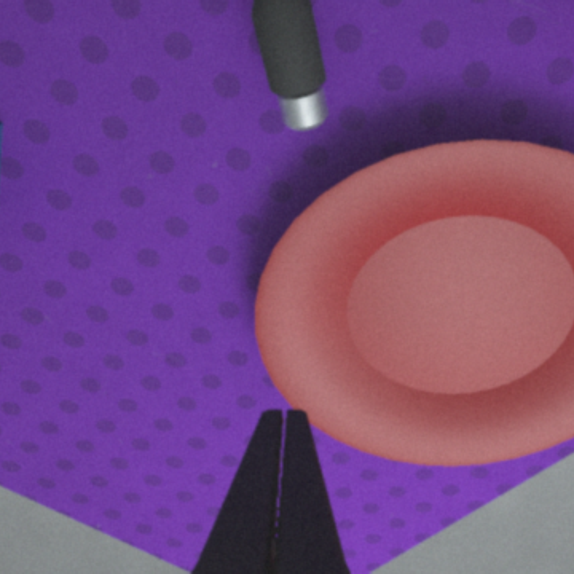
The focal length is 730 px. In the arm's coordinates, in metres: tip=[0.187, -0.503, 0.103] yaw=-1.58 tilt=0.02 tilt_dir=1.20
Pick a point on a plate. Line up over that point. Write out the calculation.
Plate: at (467, 303)
Spot straight below the gripper: (315, 116)
Error right in the image ~ 0.060 m
Error up in the image ~ -0.078 m
Image right, in the arm's axes = (cos(yaw), sin(yaw)) = (cos(-1.58), sin(-1.58)) = (-0.009, -1.000)
Image up, in the arm's axes = (-sin(yaw), cos(yaw)) = (1.000, -0.009)
Move = error right * image right + error up * image up = 0.060 * (-0.009, -1.000) + (-0.078) * (1.000, -0.009) = (-0.079, -0.059) m
New position = tip + move = (0.187, -0.503) + (-0.079, -0.059) = (0.108, -0.562) m
Distance to move = sqrt((-0.079)**2 + (-0.059)**2) = 0.099 m
Lined up before the move (within 0.02 m)? 0.099 >= 0.02, so no
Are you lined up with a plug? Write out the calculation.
Plug: at (292, 59)
Spot straight below the gripper: (315, 116)
Error right in the image ~ -0.005 m
Error up in the image ~ 0.026 m
Image right, in the arm's axes = (cos(yaw), sin(yaw)) = (cos(-1.58), sin(-1.58)) = (-0.009, -1.000)
Image up, in the arm's axes = (-sin(yaw), cos(yaw)) = (1.000, -0.009)
Move = error right * image right + error up * image up = -0.005 * (-0.009, -1.000) + 0.026 * (1.000, -0.009) = (0.026, 0.005) m
New position = tip + move = (0.187, -0.503) + (0.026, 0.005) = (0.213, -0.498) m
Distance to move = sqrt(0.026**2 + 0.005**2) = 0.026 m
Lined up (within 0.02 m)? 0.026 >= 0.02, so no
